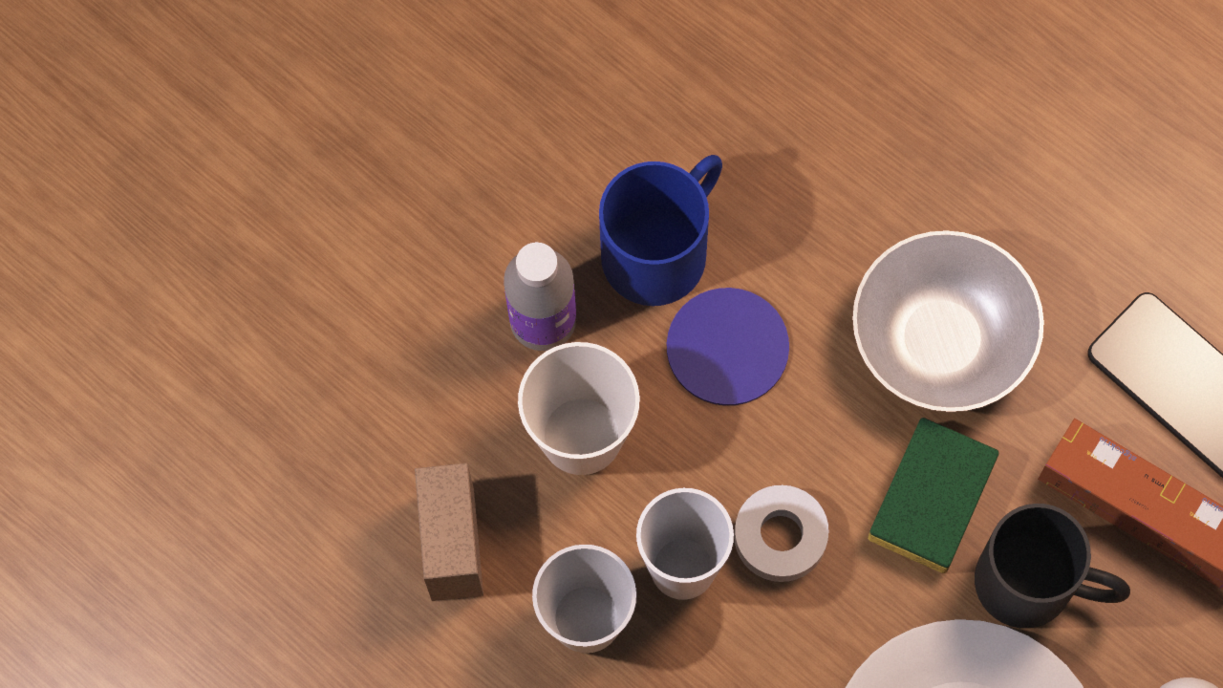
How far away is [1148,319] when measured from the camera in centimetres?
203.8

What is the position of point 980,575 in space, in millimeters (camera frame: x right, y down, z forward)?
(272, 171, 1950)

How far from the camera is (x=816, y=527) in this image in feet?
6.495

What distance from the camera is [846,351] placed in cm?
204.2

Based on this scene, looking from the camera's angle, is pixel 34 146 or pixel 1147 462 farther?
pixel 34 146

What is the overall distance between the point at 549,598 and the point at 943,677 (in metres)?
0.297

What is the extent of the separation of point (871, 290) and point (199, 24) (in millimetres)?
584

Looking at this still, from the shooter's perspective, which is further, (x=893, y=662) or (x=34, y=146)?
(x=34, y=146)

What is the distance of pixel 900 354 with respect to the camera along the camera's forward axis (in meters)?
2.036

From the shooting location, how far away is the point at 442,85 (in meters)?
2.115

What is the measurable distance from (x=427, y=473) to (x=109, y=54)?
0.463 meters

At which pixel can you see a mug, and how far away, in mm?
(656,229), 2070 mm

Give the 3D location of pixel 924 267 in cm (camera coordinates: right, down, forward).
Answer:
(24.2, -5.9, 204.4)

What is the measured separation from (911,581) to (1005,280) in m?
0.244

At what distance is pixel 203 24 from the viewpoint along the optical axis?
2134 millimetres

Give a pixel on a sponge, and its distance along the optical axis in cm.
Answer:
[933,495], 198.0 cm

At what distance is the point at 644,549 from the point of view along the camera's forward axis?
1909 mm

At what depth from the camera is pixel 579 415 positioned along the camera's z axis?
2025 millimetres
